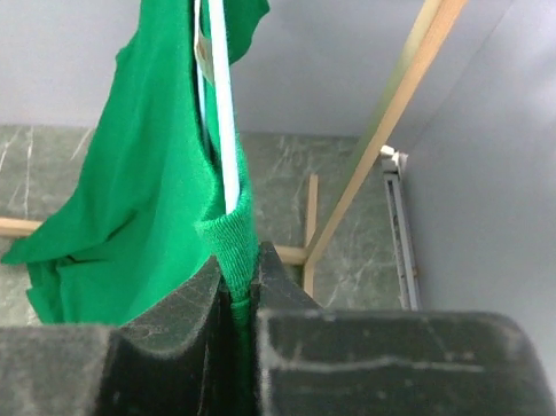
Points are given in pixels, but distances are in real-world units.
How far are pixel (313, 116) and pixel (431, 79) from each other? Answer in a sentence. Pixel (431, 79) lies at a distance from pixel (313, 116) of about 18.4 cm.
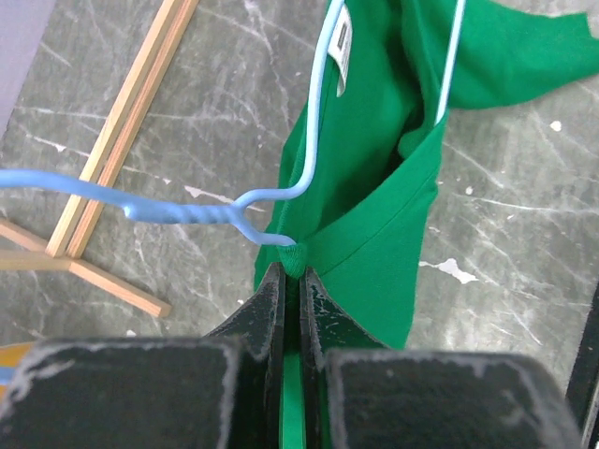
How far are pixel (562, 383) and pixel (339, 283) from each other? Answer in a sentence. Pixel (339, 283) lies at a distance from pixel (562, 383) of about 29.3 cm.
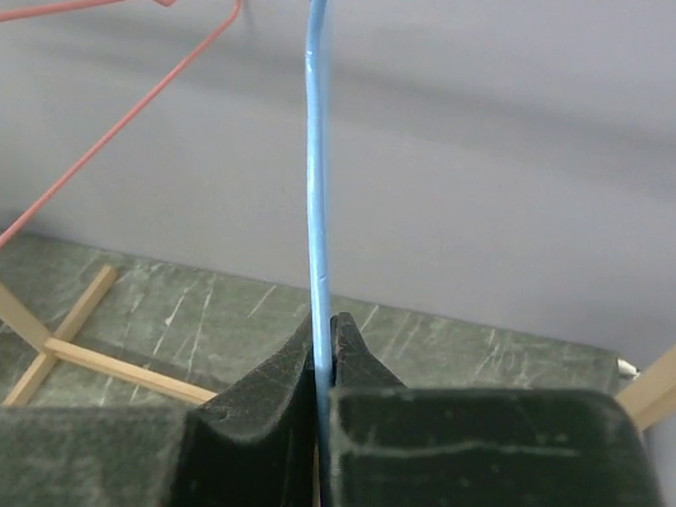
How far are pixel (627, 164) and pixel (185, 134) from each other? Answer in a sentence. Pixel (185, 134) lies at a distance from pixel (627, 164) of about 42.9 cm.
